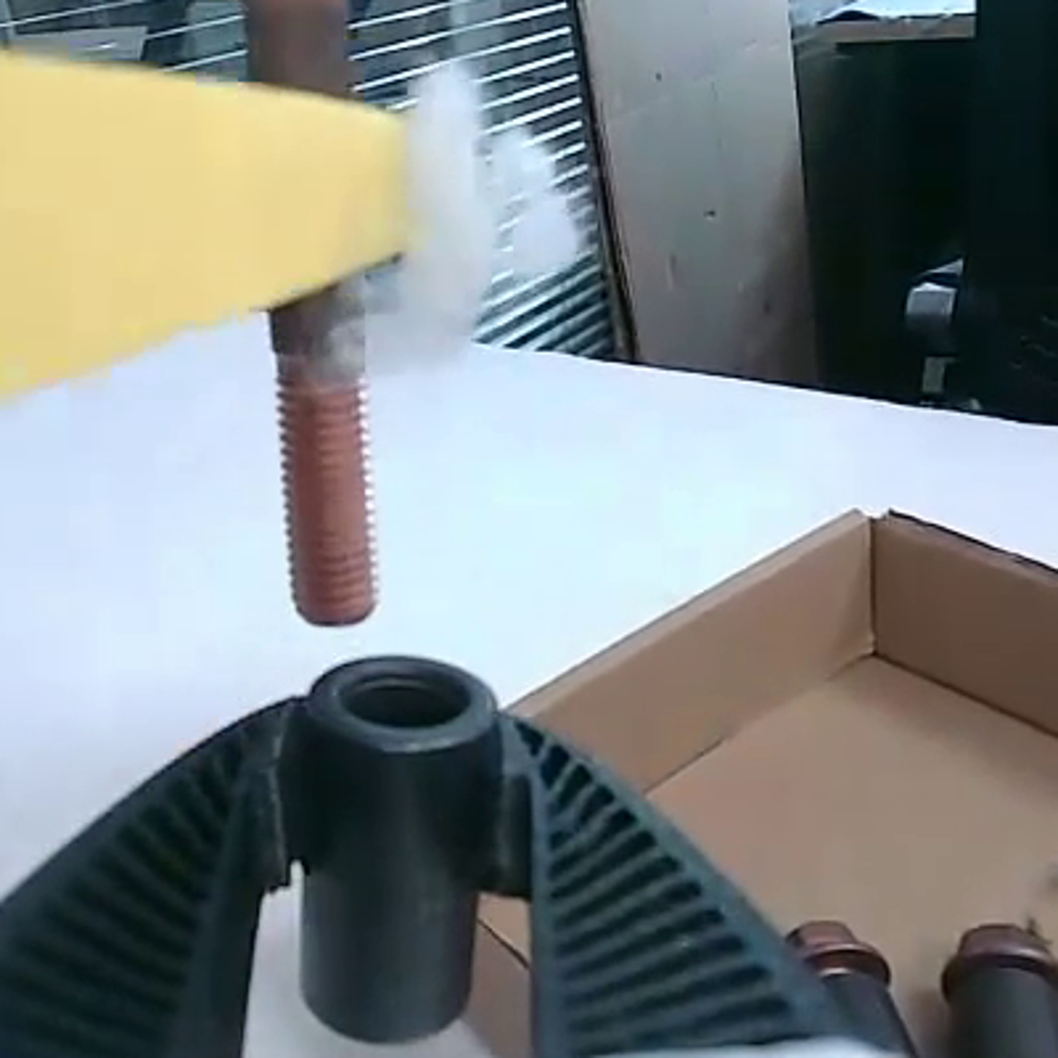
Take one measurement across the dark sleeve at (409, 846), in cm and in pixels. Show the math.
Real span ≈ 4.2 cm
Edges: (390, 656), (428, 1035)
Span in the image = sqrt((428 - 390)^2 + (1035 - 656)^2) = 381 px
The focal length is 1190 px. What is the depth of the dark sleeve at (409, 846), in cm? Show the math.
Distance from the camera = focal length * real span / span in the image = 1190 * 4.2 / 381 = 13.1 cm
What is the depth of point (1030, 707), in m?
0.305
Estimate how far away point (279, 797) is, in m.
0.124
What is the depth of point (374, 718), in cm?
13.1
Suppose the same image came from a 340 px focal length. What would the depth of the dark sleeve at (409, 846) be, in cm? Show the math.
Distance from the camera = focal length * real span / span in the image = 340 * 4.2 / 381 = 3.7 cm
